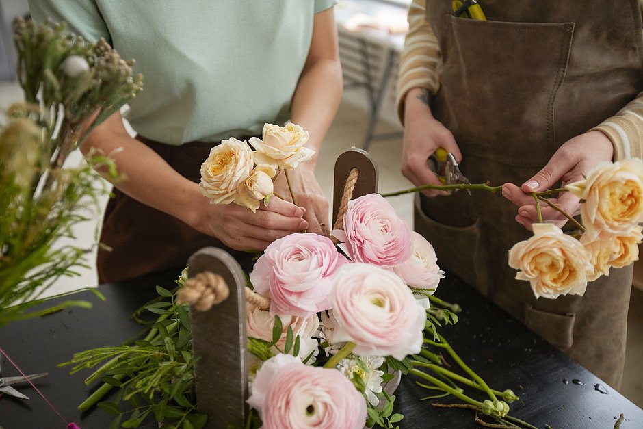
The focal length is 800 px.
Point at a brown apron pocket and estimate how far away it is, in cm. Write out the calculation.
Location: (503, 87)
Opposite edges: (502, 161), (505, 22)
Size in pixels = sqrt((505 - 502)^2 + (161 - 22)^2) = 139 px
Physical size ≈ 21.5 cm
Depth = focal length * physical size / size in pixels = 800 * 21.5 / 139 = 123.7 cm
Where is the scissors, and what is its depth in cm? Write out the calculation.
Location: (447, 168)
Opposite edges: (433, 152), (470, 193)
Size in pixels = sqrt((470 - 433)^2 + (193 - 152)^2) = 55 px
Physical size ≈ 9.1 cm
Depth = focal length * physical size / size in pixels = 800 * 9.1 / 55 = 132.4 cm
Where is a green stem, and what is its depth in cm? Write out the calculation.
Location: (447, 189)
Opposite edges: (381, 194), (501, 186)
Size in pixels = sqrt((501 - 381)^2 + (194 - 186)^2) = 120 px
Physical size ≈ 15.3 cm
Depth = focal length * physical size / size in pixels = 800 * 15.3 / 120 = 102.0 cm
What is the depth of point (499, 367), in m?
1.10
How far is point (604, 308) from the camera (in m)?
1.28
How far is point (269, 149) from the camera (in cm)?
94.7
